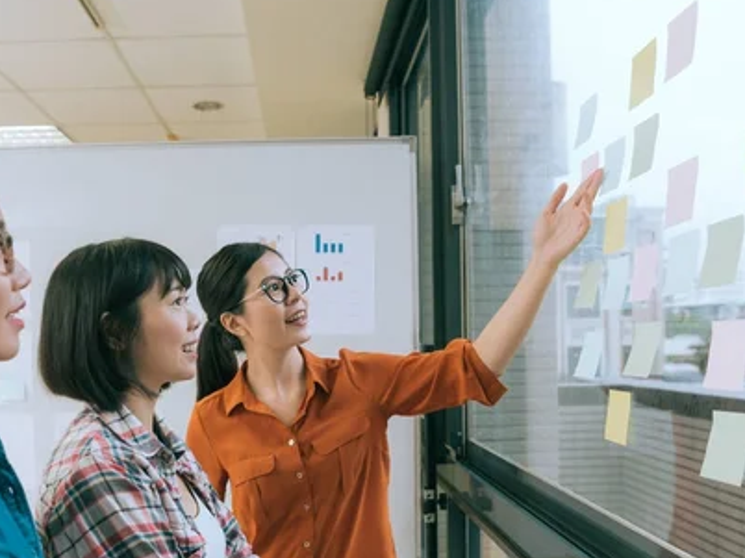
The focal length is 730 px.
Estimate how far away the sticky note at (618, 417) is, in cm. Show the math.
Edges: (620, 390), (615, 444)
Actual span ≈ 8.0 cm
Apparent span = √((620 − 615)² + (444 − 390)²) = 54 px
Depth = focal length × actual span / apparent span = 730 × 8.0 / 54 = 108.1 cm
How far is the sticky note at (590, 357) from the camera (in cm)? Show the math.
Edges: (598, 329), (584, 380)
Actual span ≈ 8.6 cm
Apparent span = √((598 − 584)² + (380 − 329)²) = 53 px
Depth = focal length × actual span / apparent span = 730 × 8.6 / 53 = 118.5 cm
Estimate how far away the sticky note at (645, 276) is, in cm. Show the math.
Edges: (646, 244), (643, 301)
Actual span ≈ 7.7 cm
Apparent span = √((646 − 643)² + (301 − 244)²) = 57 px
Depth = focal length × actual span / apparent span = 730 × 7.7 / 57 = 98.6 cm
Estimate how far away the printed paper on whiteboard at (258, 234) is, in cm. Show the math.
Edges: (216, 243), (295, 245)
Actual span ≈ 25.0 cm
Apparent span = √((295 − 216)² + (245 − 243)²) = 79 px
Depth = focal length × actual span / apparent span = 730 × 25.0 / 79 = 231.0 cm
